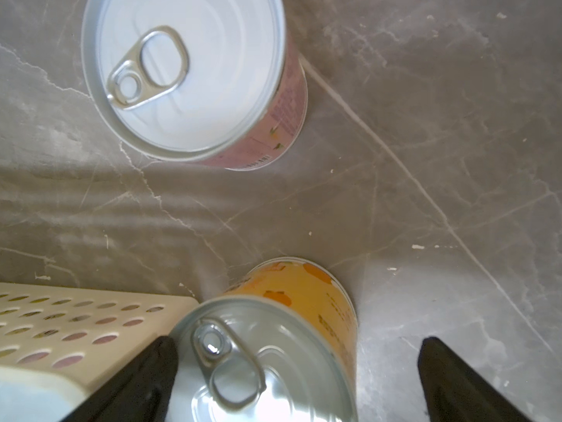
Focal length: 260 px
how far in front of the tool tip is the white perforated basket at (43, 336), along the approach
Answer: Around 2.2cm to go.
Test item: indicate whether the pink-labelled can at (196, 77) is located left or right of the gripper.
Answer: Left, that's it.
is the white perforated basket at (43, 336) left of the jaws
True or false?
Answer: true
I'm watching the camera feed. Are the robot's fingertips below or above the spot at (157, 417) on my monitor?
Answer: The robot's fingertips appear above the spot at (157, 417) in the picture.
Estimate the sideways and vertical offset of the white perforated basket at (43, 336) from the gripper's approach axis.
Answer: Move 12.1cm left and 2.3cm down.
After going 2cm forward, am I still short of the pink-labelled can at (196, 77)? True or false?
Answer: true
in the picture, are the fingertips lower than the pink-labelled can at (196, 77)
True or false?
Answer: True.
